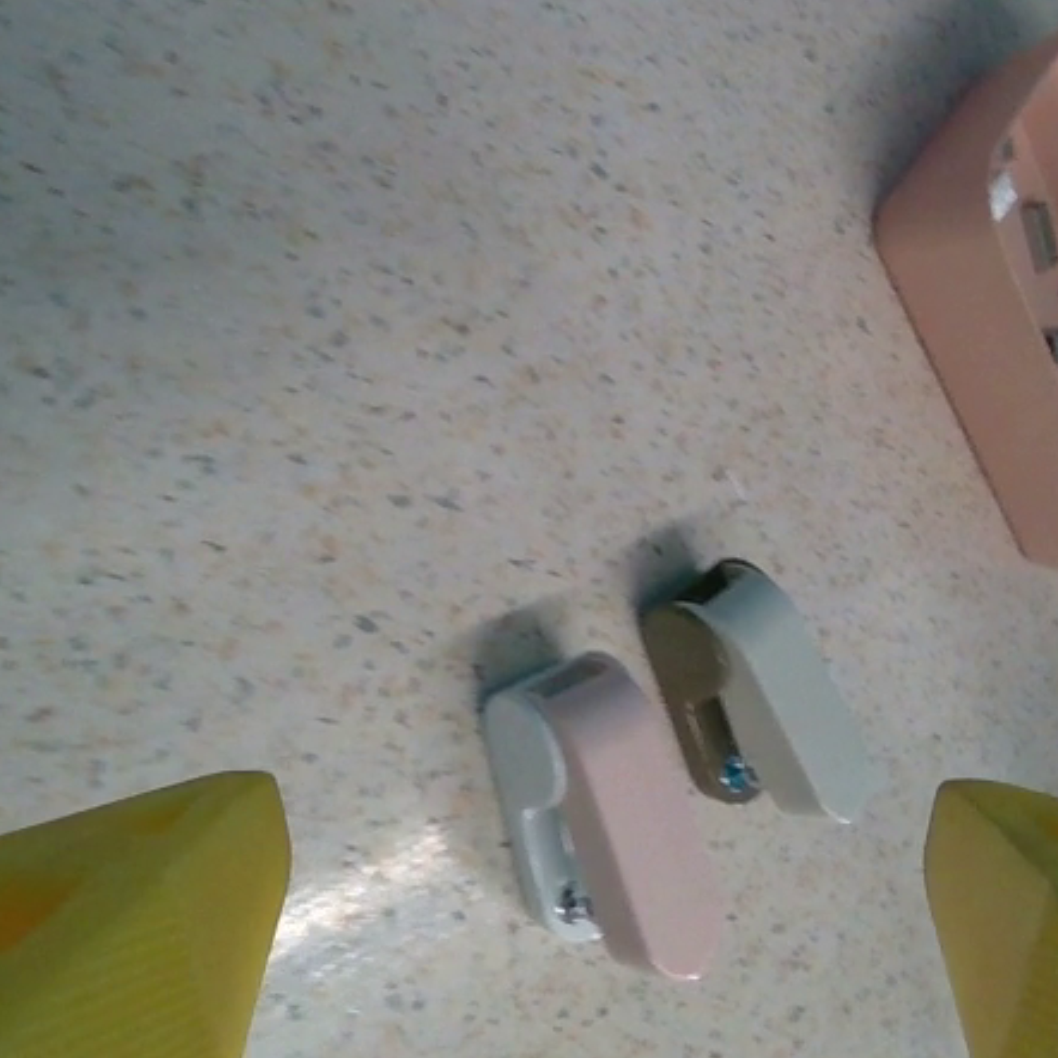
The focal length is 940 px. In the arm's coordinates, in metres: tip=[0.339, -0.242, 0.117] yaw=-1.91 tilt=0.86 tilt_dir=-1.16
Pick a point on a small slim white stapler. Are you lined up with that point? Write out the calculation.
Small slim white stapler: pixel (788, 688)
Spot straight below the gripper: (240, 695)
Offset right in the picture ≈ 0.115 m
Offset up in the picture ≈ -0.004 m
Picture right, in the arm's axes = (cos(yaw), sin(yaw)) = (cos(-1.91), sin(-1.91)) = (-0.333, -0.943)
Picture up, in the arm's axes = (-sin(yaw), cos(yaw)) = (0.943, -0.333)
Move = offset right × picture right + offset up × picture up = 0.115 × (-0.333, -0.943) + (-0.004) × (0.943, -0.333) = (-0.042, -0.107) m
Goal = tip + move = (0.339, -0.242) + (-0.042, -0.107) = (0.297, -0.349) m
Distance to move = √((-0.042)² + (-0.107)²) = 0.115 m
Lined up (within 0.02 m)? 0.115 ≥ 0.02, so no
